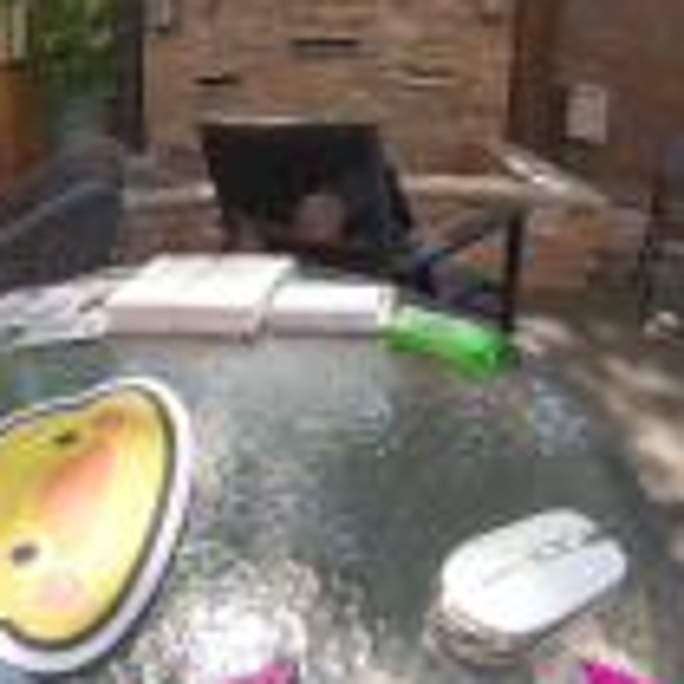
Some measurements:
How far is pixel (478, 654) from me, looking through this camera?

Approximately 21.6 cm

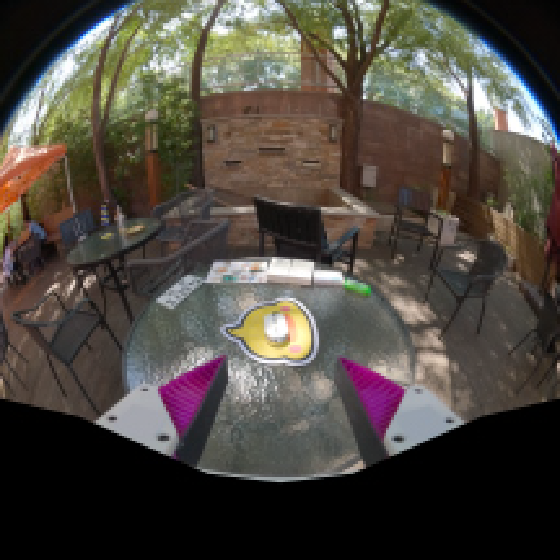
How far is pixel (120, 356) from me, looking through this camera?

Approximately 123.9 cm

